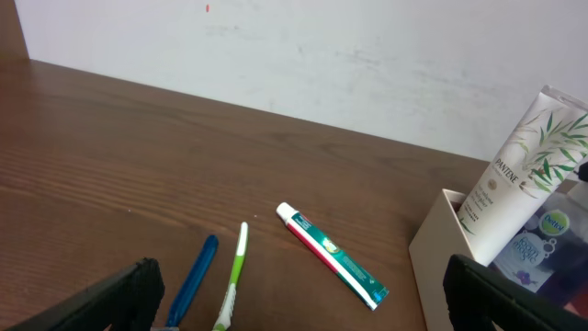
The toothpaste tube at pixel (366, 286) doesn't move. Which direction in the frame, up or down, does the white cap at pixel (285, 210) have to travel to reach it?
(a) down (b) up
Answer:
(a) down
Lateral avoidance of the toothpaste tube: which direction should the gripper move?
(a) left (b) right
Answer:
(a) left
